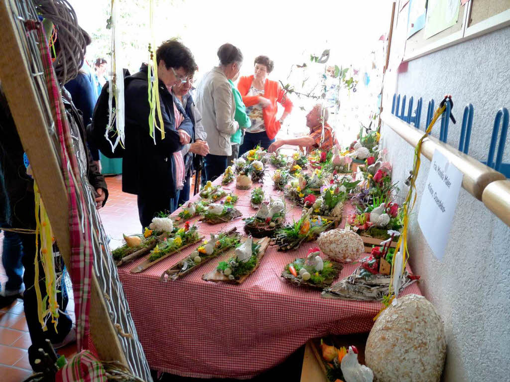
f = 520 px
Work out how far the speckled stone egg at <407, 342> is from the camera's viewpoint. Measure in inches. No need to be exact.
65

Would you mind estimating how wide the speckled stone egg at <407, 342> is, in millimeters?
249

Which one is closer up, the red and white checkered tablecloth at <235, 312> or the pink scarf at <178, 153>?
red and white checkered tablecloth

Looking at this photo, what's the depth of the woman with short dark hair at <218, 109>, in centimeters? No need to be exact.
404

